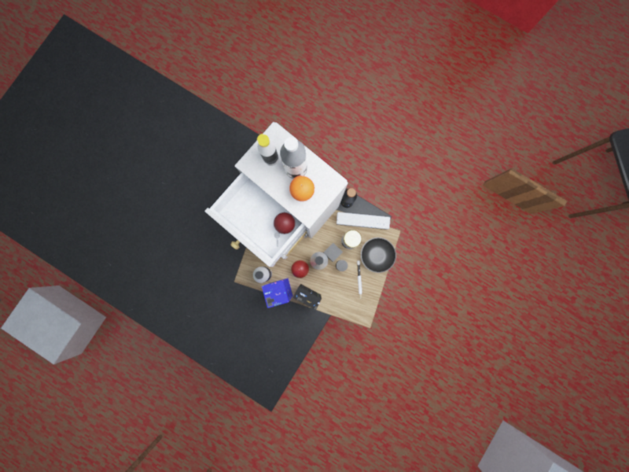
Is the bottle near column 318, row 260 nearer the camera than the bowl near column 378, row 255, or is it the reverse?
The bottle
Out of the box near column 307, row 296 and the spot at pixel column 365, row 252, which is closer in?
The box near column 307, row 296
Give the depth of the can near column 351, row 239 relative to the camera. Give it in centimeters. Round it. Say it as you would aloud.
One hundred eighteen centimetres
